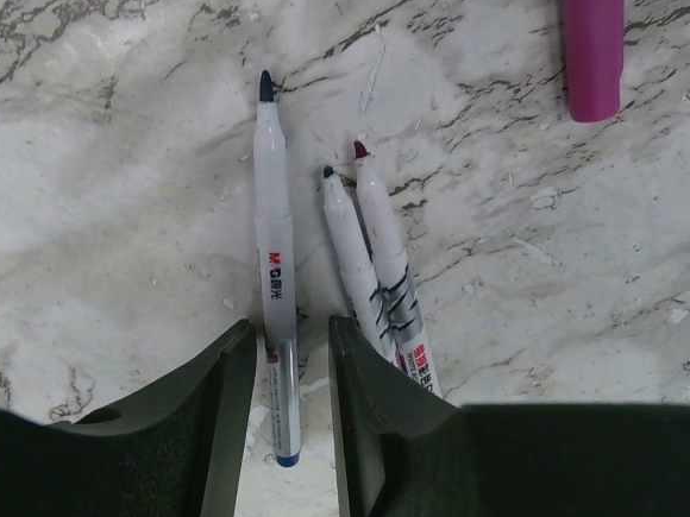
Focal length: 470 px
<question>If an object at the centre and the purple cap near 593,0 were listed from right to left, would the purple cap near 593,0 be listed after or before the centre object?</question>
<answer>before</answer>
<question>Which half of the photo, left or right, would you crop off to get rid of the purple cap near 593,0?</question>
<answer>right</answer>
